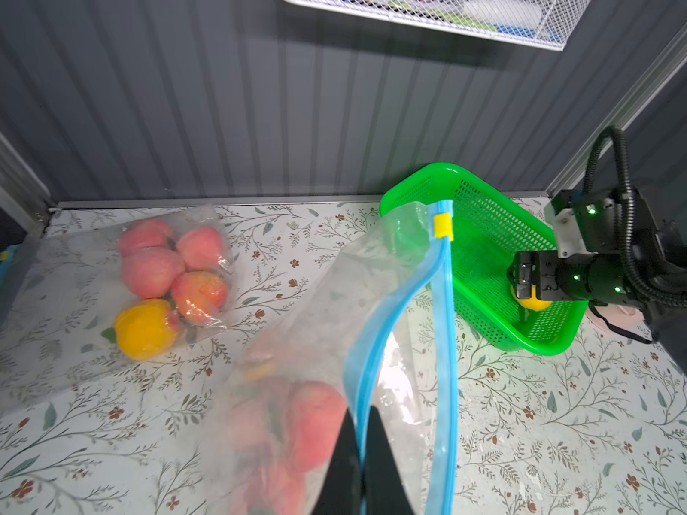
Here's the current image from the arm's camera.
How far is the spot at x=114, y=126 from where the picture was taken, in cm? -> Approx. 48.3 centimetres
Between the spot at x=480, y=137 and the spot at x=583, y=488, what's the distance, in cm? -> Approx. 60.8 centimetres
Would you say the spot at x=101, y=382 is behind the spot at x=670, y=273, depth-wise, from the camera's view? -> Yes
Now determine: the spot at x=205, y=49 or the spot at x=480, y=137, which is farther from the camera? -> The spot at x=480, y=137
